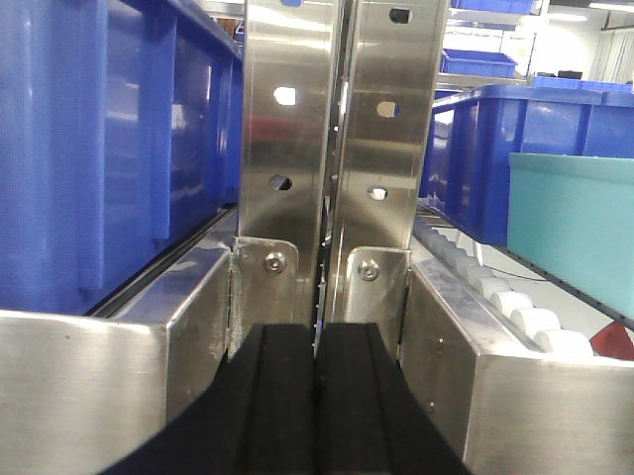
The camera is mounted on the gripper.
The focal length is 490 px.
Which is closer to where the photo was taken from, point x=45, y=100 or point x=92, y=227?
A. point x=45, y=100
B. point x=92, y=227

A

how far away is point x=45, y=100 from point x=92, y=227
A. 14 centimetres
B. 6 centimetres
C. 4 centimetres
D. 9 centimetres

B

Which one's further back, point x=577, y=382 or point x=254, y=277?
A. point x=577, y=382
B. point x=254, y=277

B

